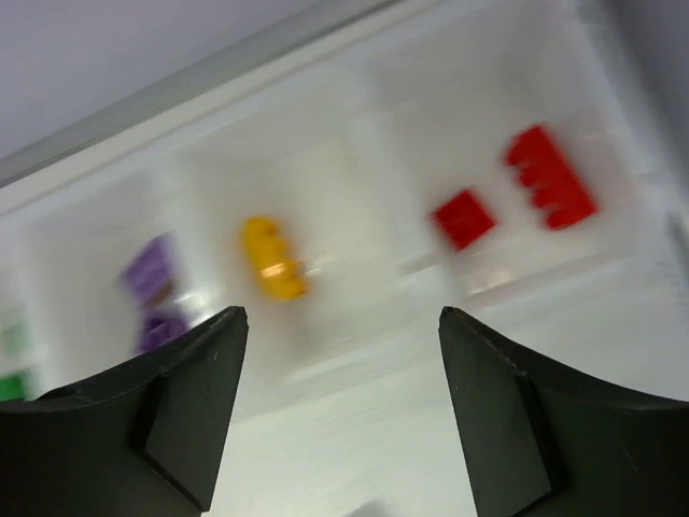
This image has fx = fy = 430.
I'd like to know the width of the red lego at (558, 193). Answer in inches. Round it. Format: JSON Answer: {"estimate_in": 1}
